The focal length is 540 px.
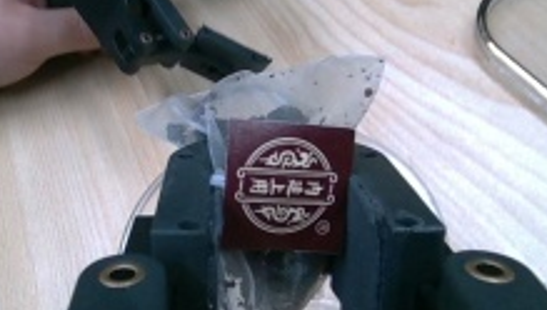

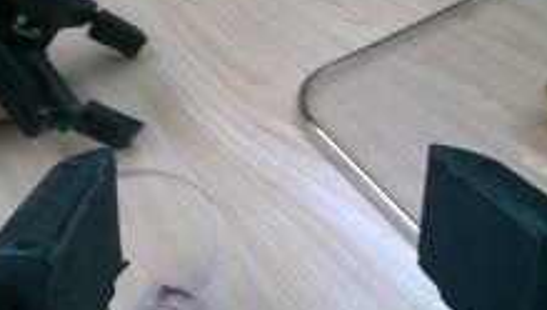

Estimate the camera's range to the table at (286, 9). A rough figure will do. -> Around 44 centimetres.
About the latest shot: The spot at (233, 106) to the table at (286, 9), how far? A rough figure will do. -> About 12 centimetres apart.
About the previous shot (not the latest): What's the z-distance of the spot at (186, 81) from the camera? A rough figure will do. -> It's roughly 29 centimetres from the lens.
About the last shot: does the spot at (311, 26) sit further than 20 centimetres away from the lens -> Yep
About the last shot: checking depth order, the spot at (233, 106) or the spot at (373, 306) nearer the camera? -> That's the spot at (373, 306).
